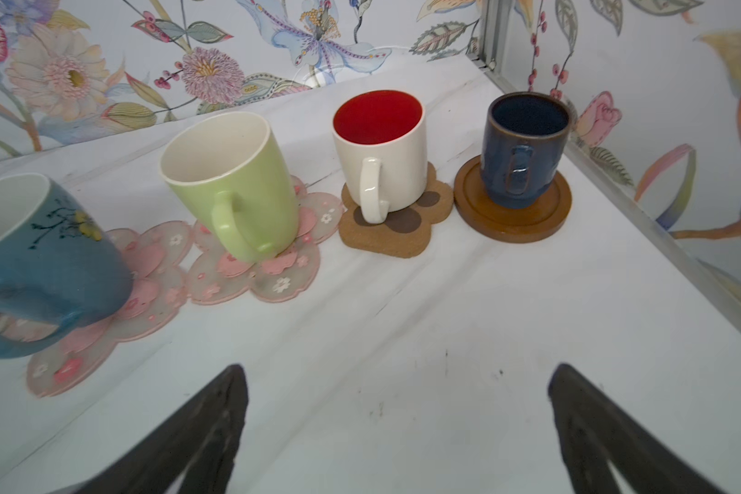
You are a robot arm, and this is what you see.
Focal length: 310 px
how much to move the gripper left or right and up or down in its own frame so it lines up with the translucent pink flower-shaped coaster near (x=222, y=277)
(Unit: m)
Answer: 0.155 m to the left; 0.093 m down
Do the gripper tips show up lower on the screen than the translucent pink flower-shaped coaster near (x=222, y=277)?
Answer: yep
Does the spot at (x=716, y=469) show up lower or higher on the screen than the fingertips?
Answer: lower
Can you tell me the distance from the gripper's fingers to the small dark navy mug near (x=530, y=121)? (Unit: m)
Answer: around 0.248 m
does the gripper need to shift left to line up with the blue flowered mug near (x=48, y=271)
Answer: yep
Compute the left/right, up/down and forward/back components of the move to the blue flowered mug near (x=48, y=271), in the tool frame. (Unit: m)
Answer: 0.236 m to the left; 0.045 m down; 0.110 m forward
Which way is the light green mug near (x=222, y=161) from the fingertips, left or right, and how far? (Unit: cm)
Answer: 14.8 cm to the left
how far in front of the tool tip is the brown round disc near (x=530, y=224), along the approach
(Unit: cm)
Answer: around 17.5 cm
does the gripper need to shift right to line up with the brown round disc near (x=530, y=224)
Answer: yep
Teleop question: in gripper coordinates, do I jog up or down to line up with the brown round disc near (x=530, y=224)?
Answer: down
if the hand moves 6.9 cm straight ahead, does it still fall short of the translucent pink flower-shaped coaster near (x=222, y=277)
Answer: yep
